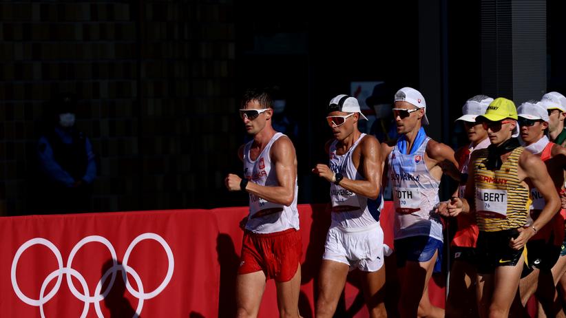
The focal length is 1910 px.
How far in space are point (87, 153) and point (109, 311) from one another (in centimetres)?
713

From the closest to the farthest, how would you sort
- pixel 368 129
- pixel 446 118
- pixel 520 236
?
pixel 520 236 → pixel 446 118 → pixel 368 129

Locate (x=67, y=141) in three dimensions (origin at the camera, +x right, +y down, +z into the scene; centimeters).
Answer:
(-279, -23, 2467)

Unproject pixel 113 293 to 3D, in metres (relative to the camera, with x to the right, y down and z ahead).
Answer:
(-1.62, 1.28, 18.16)

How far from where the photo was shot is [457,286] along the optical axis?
712 inches

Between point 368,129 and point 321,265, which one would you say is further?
point 368,129

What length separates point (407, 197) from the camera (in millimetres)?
17844

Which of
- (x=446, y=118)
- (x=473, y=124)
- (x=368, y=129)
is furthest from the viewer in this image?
(x=368, y=129)

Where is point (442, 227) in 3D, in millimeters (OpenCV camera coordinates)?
(1548, 665, 18516)

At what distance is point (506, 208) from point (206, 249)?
3.95 metres

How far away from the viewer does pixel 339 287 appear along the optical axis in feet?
56.1

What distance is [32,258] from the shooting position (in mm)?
17937

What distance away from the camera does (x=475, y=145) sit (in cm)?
1850

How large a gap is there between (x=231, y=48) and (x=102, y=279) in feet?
37.2

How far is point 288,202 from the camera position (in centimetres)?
1605

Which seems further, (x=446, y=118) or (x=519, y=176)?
(x=446, y=118)

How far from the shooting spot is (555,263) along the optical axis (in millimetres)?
18641

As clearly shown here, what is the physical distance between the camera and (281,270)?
16.4 metres

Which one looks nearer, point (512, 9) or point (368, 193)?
point (368, 193)

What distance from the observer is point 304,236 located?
1936cm

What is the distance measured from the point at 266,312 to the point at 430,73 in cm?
463

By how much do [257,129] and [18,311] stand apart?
305 cm

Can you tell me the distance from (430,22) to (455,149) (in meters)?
3.57
